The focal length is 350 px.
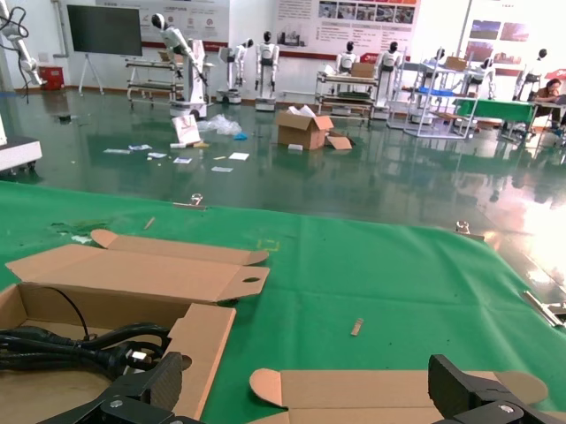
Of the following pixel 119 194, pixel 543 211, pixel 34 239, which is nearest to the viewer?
pixel 34 239

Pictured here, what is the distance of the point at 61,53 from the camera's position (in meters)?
5.79

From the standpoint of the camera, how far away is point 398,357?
0.41 metres

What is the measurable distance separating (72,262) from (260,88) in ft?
18.80

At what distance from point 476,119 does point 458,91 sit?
747 mm

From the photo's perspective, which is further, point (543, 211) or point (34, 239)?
point (543, 211)

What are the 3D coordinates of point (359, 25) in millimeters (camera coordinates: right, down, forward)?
(1175, -2985, 5417)

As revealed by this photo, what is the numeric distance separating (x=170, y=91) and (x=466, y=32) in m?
4.63

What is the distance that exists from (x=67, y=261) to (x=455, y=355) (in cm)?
52.5

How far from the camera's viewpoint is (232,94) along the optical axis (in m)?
5.91

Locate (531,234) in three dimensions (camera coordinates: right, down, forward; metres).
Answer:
(1.858, 0.152, 2.587)

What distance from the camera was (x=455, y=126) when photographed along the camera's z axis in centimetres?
534.8

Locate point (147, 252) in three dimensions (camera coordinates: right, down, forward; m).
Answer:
(-0.229, 0.063, 0.575)

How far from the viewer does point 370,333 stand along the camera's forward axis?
44.1 centimetres

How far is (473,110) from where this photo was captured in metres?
4.65

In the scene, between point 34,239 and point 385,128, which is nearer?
point 34,239

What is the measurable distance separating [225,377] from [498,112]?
17.683ft

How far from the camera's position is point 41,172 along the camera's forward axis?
2951mm

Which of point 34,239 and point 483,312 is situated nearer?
point 483,312

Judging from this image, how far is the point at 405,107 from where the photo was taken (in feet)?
18.13

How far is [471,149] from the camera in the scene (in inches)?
179.69

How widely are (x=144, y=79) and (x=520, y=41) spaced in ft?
19.14

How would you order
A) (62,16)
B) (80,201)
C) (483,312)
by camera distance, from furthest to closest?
(62,16)
(80,201)
(483,312)
